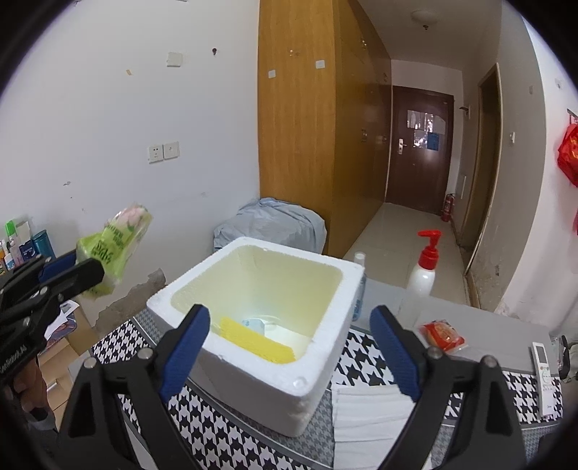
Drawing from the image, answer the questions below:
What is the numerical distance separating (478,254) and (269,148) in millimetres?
1973

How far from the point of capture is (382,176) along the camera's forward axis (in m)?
2.959

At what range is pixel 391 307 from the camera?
15.60 inches

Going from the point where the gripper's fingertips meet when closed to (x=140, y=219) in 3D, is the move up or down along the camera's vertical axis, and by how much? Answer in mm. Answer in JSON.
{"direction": "up", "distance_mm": 57}

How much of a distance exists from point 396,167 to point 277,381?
3.789 meters

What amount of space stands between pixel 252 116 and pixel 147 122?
2.550 ft

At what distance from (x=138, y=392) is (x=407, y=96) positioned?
3.958 m

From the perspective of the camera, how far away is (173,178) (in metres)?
1.021

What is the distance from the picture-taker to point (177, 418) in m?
0.202

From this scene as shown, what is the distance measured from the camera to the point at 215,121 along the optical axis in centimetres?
111.7

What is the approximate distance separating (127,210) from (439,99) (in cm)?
393.7

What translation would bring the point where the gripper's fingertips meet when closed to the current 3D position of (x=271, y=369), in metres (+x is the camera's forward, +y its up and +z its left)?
(0.006, -0.048, 0.013)

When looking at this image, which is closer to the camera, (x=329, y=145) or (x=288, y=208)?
(x=329, y=145)

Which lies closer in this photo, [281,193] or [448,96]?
[281,193]

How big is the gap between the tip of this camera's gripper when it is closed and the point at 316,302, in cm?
16.0

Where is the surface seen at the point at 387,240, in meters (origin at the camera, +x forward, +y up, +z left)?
(2.280, 0.057, -1.077)

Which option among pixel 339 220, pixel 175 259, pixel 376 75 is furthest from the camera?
pixel 376 75

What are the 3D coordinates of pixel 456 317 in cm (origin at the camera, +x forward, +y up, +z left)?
(34.4, -14.9, -34.7)

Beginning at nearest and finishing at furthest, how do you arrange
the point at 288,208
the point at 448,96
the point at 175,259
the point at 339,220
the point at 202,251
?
the point at 175,259
the point at 202,251
the point at 288,208
the point at 339,220
the point at 448,96

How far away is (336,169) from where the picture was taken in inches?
51.93

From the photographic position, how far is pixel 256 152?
1503 millimetres

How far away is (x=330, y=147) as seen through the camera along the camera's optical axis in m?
1.232

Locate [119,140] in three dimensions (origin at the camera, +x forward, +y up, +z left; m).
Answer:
(0.689, 0.478, 0.768)

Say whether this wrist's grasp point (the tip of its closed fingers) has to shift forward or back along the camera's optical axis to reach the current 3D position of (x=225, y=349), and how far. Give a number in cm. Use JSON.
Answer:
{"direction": "forward", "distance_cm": 1.9}

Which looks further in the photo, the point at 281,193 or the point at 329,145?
the point at 281,193

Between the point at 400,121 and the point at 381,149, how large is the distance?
38.65 inches

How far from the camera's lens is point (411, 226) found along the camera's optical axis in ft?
8.695
